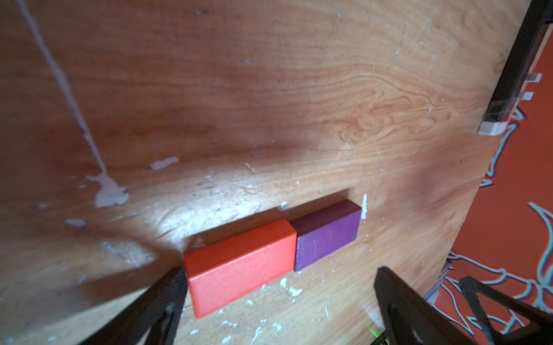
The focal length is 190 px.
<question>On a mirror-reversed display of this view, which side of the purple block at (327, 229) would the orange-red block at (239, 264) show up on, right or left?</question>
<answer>right</answer>
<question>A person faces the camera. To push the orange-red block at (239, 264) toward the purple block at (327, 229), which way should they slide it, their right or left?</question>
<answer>left</answer>
